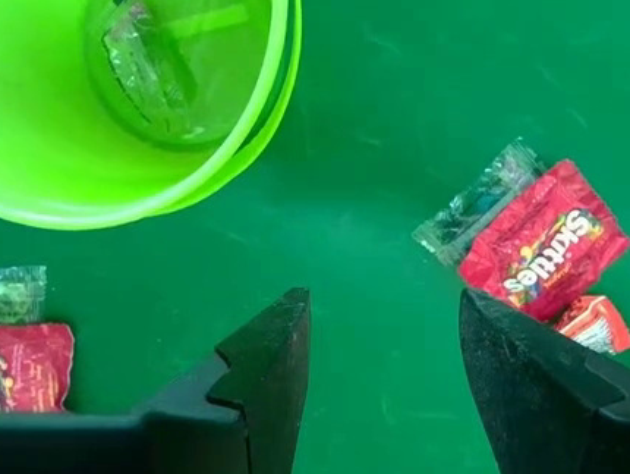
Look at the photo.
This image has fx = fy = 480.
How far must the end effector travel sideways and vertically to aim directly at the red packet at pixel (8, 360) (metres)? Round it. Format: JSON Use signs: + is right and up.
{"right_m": -0.21, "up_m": -0.11}
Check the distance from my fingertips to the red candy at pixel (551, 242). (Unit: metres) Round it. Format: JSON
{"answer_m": 0.18}
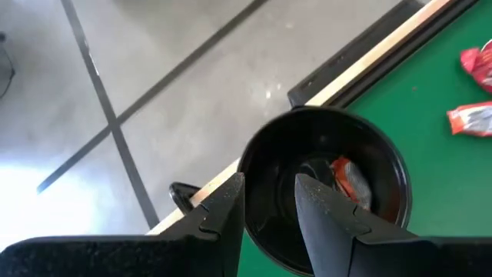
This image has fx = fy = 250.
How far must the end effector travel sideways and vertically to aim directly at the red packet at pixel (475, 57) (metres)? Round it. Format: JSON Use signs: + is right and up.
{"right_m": 0.26, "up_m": 0.05}
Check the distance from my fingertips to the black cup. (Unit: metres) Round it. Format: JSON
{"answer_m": 0.19}
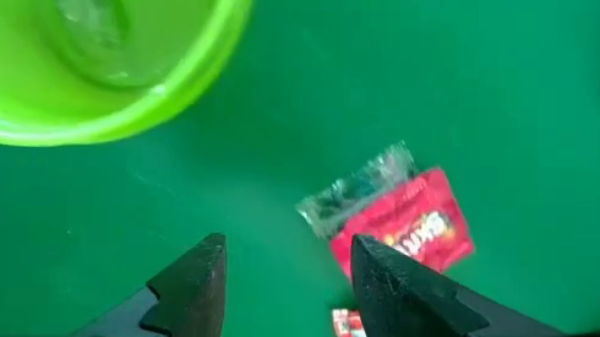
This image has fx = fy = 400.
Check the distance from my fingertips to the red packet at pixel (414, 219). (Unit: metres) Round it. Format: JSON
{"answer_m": 0.17}
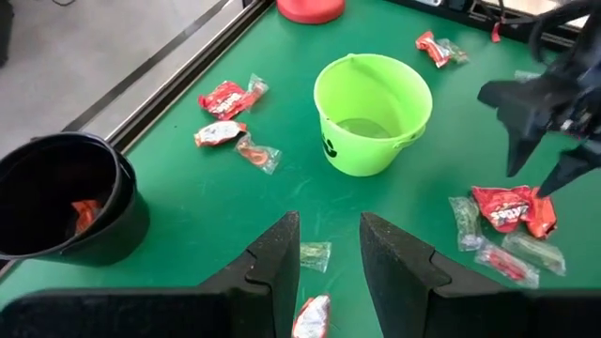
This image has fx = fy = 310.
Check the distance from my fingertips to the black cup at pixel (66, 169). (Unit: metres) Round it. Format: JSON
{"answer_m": 0.42}
